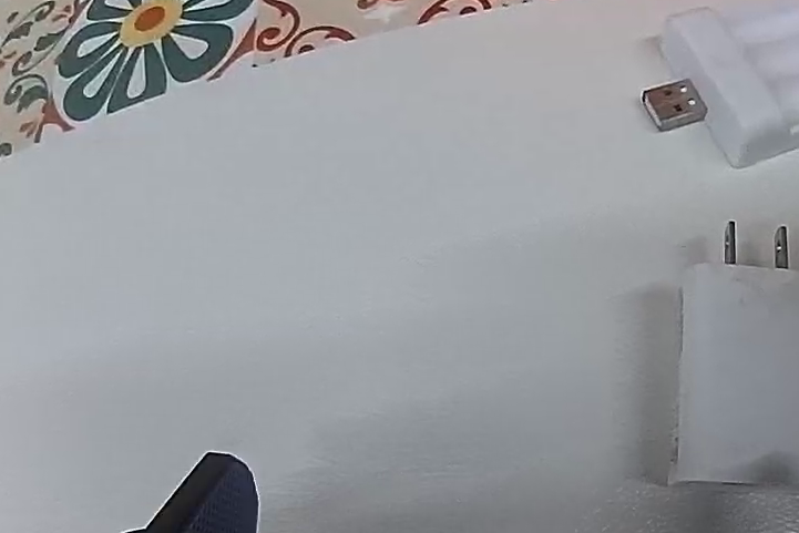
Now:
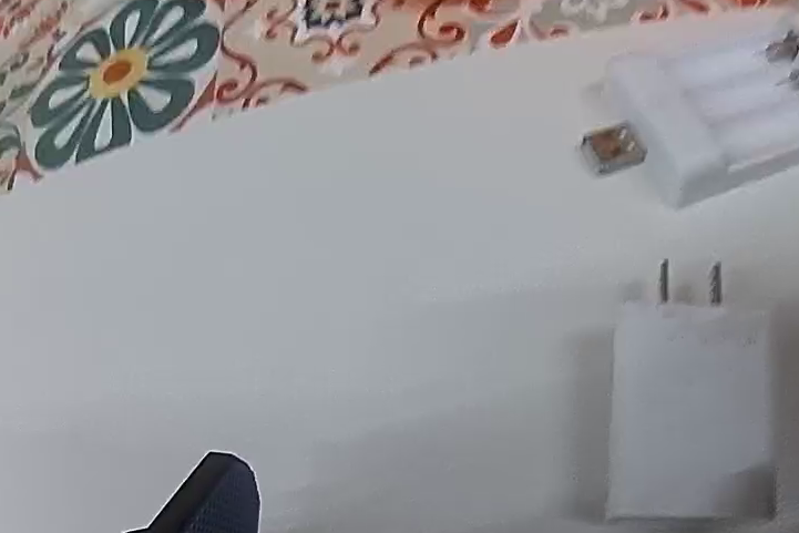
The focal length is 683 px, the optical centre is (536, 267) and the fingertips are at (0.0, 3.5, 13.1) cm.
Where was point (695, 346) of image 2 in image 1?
[764, 311]
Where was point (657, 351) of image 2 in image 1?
[727, 316]
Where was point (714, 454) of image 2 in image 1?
[781, 422]
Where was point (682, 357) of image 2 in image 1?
[751, 322]
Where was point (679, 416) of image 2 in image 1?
[749, 381]
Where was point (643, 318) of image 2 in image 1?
[713, 281]
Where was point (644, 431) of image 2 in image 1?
[713, 397]
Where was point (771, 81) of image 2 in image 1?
out of view
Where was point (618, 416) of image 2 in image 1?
[687, 380]
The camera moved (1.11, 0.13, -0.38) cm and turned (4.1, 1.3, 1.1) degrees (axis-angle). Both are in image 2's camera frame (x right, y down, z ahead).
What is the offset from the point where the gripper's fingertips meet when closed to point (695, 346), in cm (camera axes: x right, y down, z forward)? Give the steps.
Match in image 1: (764, 311)
Lens distortion: too large to triangulate
Estimated depth ≈ 14.1 cm
Right of the camera = (x − centre x) × depth ÷ focal length = (695 − 536) × 14.1 ÷ 683 = 3.3 cm
Down from the camera = (y − centre y) × depth ÷ focal length = (346 − 267) × 14.1 ÷ 683 = 1.6 cm
Offset = (right, down, depth) − fingertips = (3.3, 1.6, 14.1) − (0.0, 3.5, 13.1) = (3.3, -1.9, 1.0) cm
If I closed now, would that point be between the fingertips? maybe
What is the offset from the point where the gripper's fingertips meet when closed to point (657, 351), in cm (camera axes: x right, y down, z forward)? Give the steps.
Match in image 1: (727, 316)
Lens distortion: small
Without the rotation = (727, 316) rotated by (-4.1, -1.3, -1.1) degrees = (713, 361)
Disparity in x = 713 − 657 = 56 px
Pixels from centre = 713 − 536 = 177 px
Depth = (focal length × move right − pixels from centre × move ahead) ÷ disparity = (683 × 1.11 − 177 × (-0.38)) ÷ 56 = (758.13 − (-67.26)) ÷ 56 = 825.39 ÷ 56 = 14.7 cm
Right of the camera = (x − centre x) × depth ÷ focal length = (657 − 536) × 14.7 ÷ 683 = 2.6 cm
Down from the camera = (y − centre y) × depth ÷ focal length = (351 − 267) × 14.7 ÷ 683 = 1.8 cm
Offset = (right, down, depth) − fingertips = (2.6, 1.8, 14.7) − (0.0, 3.5, 13.1) = (2.6, -1.7, 1.6) cm
If I closed now, would that point be between the fingertips? no
